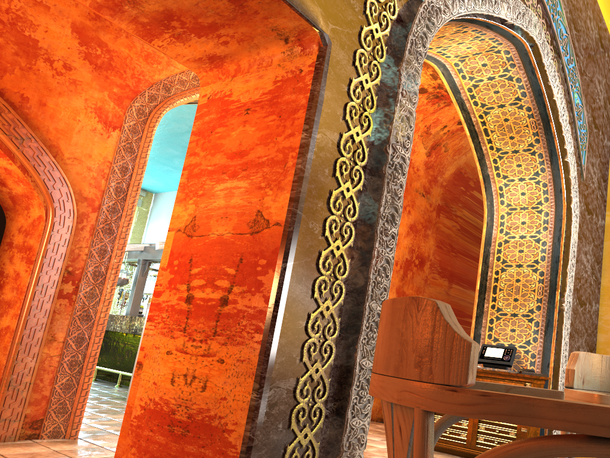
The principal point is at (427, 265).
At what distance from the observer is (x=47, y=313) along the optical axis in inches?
173

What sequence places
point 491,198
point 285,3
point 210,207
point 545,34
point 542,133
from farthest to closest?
point 491,198 > point 542,133 > point 545,34 > point 210,207 > point 285,3

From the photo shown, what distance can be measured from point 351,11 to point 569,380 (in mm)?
2372

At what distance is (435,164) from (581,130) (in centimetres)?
324

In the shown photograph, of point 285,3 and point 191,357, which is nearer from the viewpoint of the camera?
point 285,3

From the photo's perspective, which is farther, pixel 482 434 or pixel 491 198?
pixel 491 198

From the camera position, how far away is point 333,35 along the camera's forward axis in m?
2.82

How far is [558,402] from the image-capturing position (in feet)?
2.82

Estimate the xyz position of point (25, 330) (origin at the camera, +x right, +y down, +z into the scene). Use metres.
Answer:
(-3.37, 0.55, 4.27)

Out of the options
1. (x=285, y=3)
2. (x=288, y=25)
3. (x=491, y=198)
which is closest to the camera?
(x=285, y=3)

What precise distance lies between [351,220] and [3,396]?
3.49m

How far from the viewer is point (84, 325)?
4.66m

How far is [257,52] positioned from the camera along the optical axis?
9.85 ft

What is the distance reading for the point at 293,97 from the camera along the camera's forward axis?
9.25 ft

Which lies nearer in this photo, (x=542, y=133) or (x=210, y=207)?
(x=210, y=207)

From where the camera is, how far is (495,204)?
694 cm

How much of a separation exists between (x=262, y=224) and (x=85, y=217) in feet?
9.89

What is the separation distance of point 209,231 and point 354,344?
3.55 feet

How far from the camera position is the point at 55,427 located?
448 centimetres

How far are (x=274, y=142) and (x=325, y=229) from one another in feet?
1.86

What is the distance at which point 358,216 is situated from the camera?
9.93 ft

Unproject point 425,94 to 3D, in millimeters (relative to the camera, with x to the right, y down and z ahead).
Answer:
(-74, -2723, 8093)

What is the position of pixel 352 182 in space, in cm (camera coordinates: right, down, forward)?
(-45, -48, 297)
